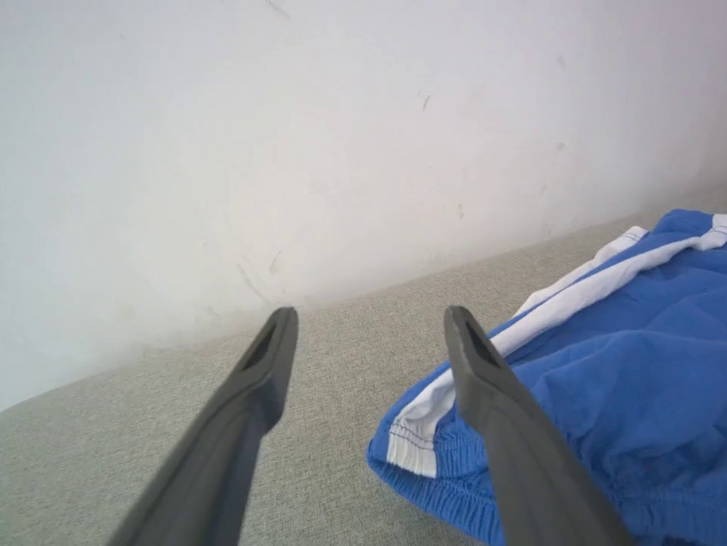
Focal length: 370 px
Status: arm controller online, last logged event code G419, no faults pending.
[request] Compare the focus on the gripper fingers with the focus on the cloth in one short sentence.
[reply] The gripper fingers look blurry, while the cloth is sharper.
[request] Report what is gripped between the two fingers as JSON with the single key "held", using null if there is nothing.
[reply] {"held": null}
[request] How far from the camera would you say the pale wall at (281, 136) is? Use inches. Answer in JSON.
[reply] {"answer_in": 14.3}
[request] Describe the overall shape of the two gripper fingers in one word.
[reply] Elongated
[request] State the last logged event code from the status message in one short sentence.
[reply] The last logged event code is G419.
